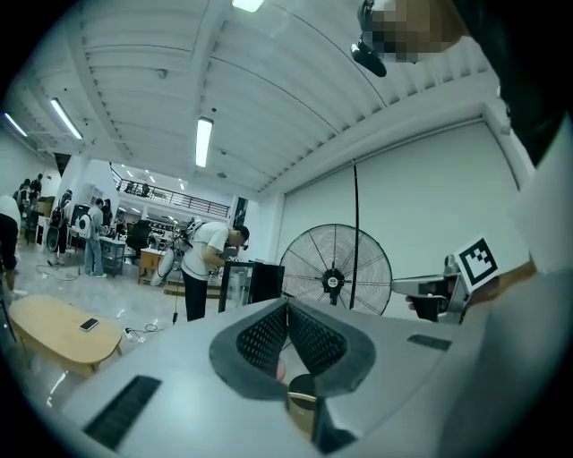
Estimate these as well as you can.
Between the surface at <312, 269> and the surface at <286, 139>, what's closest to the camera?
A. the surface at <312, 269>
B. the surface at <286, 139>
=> A
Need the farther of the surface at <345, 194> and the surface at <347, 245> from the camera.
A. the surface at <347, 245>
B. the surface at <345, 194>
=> B
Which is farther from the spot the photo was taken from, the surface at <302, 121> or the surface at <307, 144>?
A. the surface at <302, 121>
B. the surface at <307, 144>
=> B
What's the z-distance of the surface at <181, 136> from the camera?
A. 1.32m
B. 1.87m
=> B
